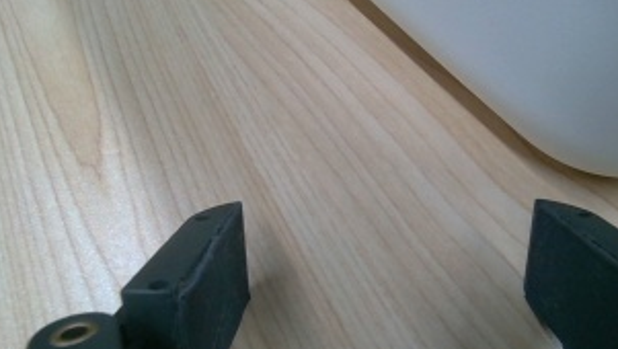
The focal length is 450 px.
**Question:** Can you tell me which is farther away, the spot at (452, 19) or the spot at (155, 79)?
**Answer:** Comparing how far the spot at (452, 19) and the spot at (155, 79) are from the camera, the farther is the spot at (155, 79).

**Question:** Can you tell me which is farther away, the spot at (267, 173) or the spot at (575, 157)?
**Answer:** Comparing how far the spot at (267, 173) and the spot at (575, 157) are from the camera, the farther is the spot at (267, 173).

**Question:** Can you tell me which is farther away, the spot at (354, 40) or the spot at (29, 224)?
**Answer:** Comparing how far the spot at (354, 40) and the spot at (29, 224) are from the camera, the farther is the spot at (354, 40).

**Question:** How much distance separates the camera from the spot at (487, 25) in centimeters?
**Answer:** The distance between the lens and the spot at (487, 25) is 10.4 centimetres.

